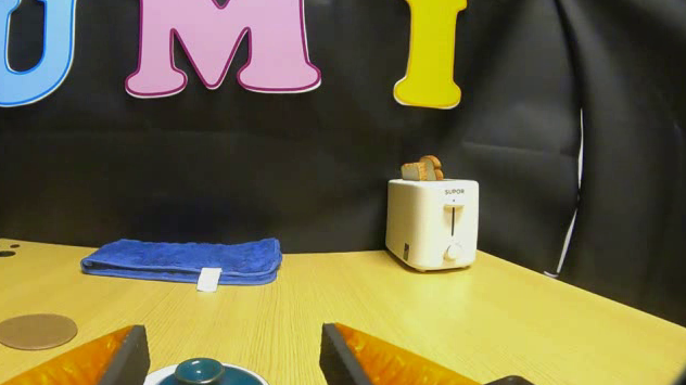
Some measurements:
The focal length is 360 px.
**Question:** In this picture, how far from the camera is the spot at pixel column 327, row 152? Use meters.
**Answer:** 0.733 meters

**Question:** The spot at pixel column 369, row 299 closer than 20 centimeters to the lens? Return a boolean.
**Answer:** false

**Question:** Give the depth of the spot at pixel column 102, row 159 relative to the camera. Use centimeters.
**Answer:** 60.6 centimeters

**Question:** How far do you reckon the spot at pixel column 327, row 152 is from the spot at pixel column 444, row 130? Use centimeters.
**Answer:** 28.5 centimeters

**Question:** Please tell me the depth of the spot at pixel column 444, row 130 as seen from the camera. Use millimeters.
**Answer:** 778 millimeters

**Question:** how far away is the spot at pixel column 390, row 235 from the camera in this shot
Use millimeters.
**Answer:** 780 millimeters

